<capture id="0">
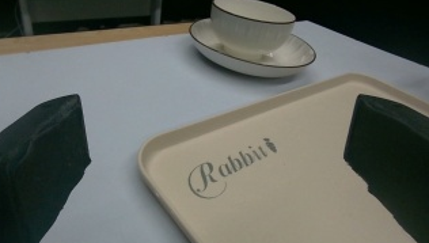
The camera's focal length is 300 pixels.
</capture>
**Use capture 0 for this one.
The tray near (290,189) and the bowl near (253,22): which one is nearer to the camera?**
Measured from the camera, the closer of the tray near (290,189) and the bowl near (253,22) is the tray.

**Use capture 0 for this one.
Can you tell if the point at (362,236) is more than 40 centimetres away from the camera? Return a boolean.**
False

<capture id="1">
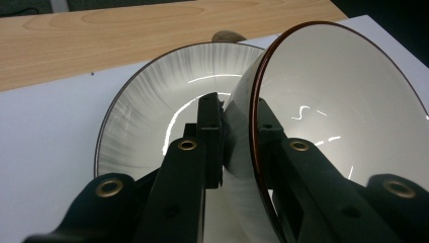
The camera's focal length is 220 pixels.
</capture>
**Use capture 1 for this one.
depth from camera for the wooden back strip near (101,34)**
In camera coordinates, the wooden back strip near (101,34) has a depth of 21.7 centimetres.

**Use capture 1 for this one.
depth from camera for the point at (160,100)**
The distance between the lens and the point at (160,100) is 15.3 centimetres.

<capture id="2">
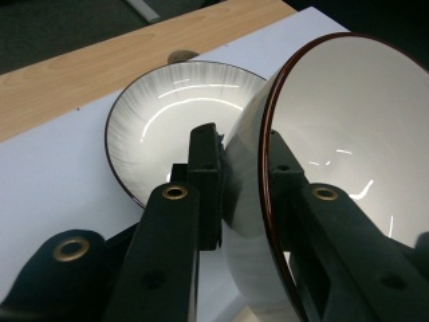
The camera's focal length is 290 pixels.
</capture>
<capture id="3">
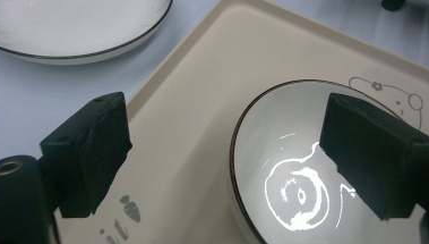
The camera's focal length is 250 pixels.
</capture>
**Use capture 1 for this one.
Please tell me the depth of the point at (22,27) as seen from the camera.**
The picture puts the point at (22,27) at a depth of 19.9 centimetres.

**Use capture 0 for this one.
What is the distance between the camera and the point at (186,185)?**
The point at (186,185) has a depth from the camera of 21.6 centimetres.

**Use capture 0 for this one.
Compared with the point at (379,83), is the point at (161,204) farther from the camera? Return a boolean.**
False

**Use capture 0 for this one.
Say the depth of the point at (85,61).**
From the lens, the point at (85,61) is about 34.7 centimetres away.

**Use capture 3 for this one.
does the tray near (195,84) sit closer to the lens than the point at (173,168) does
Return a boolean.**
False

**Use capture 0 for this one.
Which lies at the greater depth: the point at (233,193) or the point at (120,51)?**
Comparing how far the point at (233,193) and the point at (120,51) are from the camera, the farther is the point at (120,51).

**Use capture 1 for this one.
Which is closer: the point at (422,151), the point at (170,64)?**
Of the point at (422,151) and the point at (170,64), the one in front from the camera's view is the point at (422,151).

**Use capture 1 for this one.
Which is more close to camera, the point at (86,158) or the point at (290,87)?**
Between the point at (290,87) and the point at (86,158), the nearer to the camera turns out to be the point at (290,87).

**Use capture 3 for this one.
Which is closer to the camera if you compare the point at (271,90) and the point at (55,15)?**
Between the point at (271,90) and the point at (55,15), the one closer to the camera is the point at (271,90).

